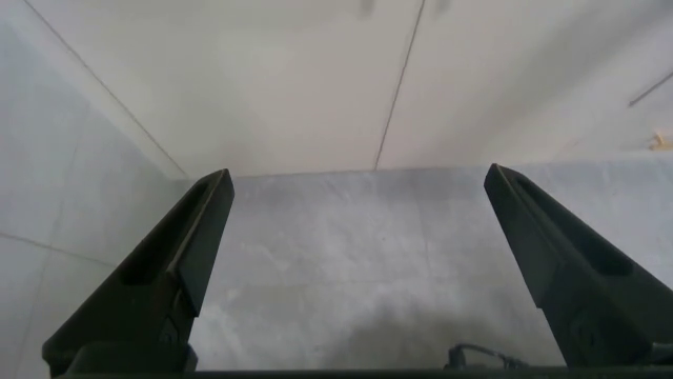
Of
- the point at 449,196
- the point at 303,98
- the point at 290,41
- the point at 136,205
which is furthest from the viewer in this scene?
the point at 449,196

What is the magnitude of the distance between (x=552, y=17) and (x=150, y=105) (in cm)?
52.1

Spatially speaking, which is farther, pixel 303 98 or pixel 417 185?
pixel 417 185

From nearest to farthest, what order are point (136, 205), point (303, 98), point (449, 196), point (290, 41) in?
1. point (290, 41)
2. point (303, 98)
3. point (136, 205)
4. point (449, 196)

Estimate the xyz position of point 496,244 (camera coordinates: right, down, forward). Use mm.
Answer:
(386, 125, 815)

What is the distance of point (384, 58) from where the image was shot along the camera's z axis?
17.12 inches

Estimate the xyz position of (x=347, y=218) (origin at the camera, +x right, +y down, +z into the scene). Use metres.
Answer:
(0.031, 0.061, 0.819)

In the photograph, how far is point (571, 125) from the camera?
2.138ft

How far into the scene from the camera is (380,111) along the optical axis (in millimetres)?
543

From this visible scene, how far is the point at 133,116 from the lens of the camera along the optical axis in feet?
1.60

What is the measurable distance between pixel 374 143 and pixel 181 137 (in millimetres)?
332

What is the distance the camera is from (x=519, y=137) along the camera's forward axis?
2.215 feet

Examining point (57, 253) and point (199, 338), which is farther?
point (199, 338)

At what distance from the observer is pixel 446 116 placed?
57.8 centimetres

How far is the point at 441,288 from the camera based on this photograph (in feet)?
2.52

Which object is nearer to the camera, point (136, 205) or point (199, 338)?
point (136, 205)

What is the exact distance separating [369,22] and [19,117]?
0.39 metres

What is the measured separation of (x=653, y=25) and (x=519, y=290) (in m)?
0.55

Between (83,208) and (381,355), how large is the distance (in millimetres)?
594

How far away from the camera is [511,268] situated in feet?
2.60

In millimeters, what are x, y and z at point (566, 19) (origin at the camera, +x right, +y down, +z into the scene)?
(277, -206, 407)

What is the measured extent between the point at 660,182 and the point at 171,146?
121.5cm

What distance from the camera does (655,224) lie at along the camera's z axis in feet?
2.88
